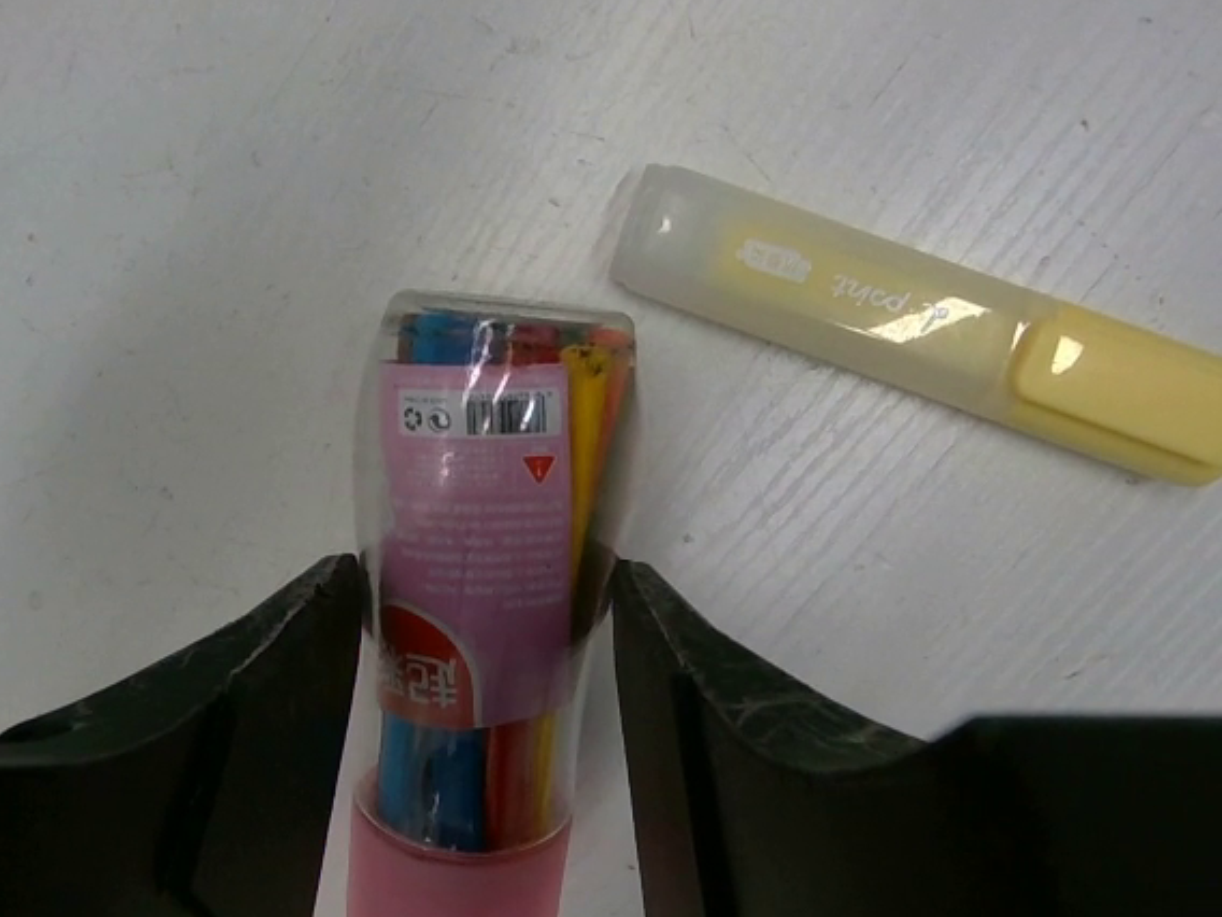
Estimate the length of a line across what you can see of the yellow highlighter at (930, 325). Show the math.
Real span ≈ 2.3 cm
Endpoints: (908, 389), (952, 264)
Apparent span = √((952 - 908)² + (389 - 264)²) = 133 px
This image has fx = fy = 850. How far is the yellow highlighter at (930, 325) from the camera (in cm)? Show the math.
Depth = focal length · real span / apparent span = 850 · 2.3 / 133 = 14.7 cm
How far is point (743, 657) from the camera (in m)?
0.10
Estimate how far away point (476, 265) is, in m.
0.17
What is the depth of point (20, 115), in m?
0.17
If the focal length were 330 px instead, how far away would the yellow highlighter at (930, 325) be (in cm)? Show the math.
Depth = focal length · real span / apparent span = 330 · 2.3 / 133 = 5.7 cm
